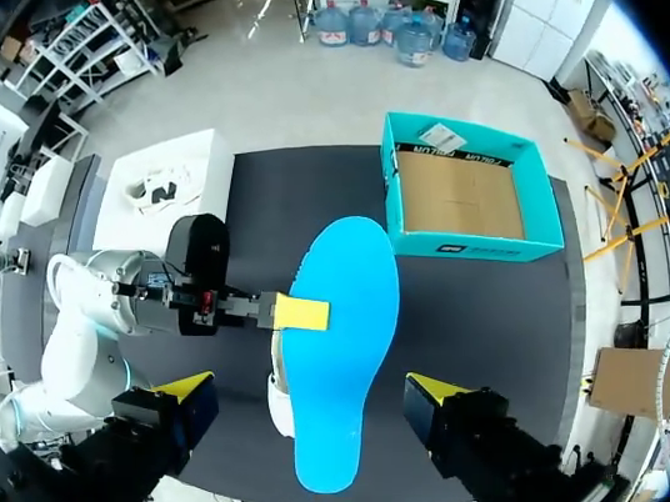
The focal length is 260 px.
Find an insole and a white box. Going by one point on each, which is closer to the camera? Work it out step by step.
Insole: at (349, 271), depth ≈ 20.3 cm
White box: at (124, 227), depth ≈ 65.9 cm
Compare the depths: 20.3 < 65.9
Closer: insole
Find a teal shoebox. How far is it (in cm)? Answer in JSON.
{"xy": [465, 184], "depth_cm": 56.2}
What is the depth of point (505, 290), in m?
0.521
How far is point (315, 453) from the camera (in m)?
0.197
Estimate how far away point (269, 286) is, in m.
0.602
